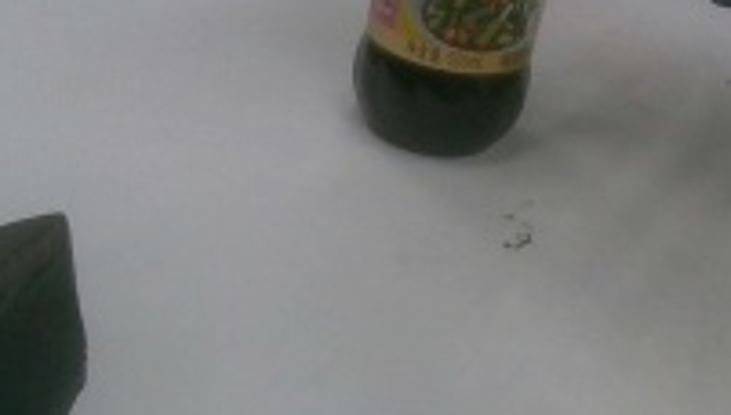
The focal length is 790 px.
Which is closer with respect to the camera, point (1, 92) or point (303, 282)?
point (303, 282)

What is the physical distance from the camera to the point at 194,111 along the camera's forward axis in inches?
11.51

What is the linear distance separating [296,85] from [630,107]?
14.8 cm

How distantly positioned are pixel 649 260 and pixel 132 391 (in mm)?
165

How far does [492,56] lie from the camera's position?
265 millimetres

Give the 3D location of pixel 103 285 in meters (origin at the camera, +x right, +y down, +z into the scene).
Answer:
(-0.070, 0.021, 0.211)

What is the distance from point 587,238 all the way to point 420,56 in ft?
0.269

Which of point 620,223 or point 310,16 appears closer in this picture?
point 620,223

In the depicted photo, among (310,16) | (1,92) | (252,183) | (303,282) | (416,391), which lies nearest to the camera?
(416,391)

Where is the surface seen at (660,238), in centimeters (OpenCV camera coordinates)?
(9.9, 1.0, 26.8)

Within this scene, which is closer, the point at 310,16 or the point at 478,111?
the point at 478,111

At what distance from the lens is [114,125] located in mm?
277

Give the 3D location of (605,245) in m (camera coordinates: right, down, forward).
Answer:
(0.078, 0.012, 0.259)

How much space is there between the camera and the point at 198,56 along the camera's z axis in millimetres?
328

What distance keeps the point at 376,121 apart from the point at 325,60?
6.7cm

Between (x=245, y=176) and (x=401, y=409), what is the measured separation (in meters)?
0.104

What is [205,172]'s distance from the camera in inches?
10.22

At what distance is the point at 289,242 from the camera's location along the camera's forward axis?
238 millimetres

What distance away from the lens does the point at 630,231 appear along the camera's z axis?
0.269 m

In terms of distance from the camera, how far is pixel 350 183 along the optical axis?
0.879 ft

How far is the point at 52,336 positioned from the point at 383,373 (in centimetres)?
12.9

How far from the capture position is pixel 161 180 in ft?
0.832

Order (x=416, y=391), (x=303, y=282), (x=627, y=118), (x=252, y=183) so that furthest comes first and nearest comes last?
(x=627, y=118)
(x=252, y=183)
(x=303, y=282)
(x=416, y=391)
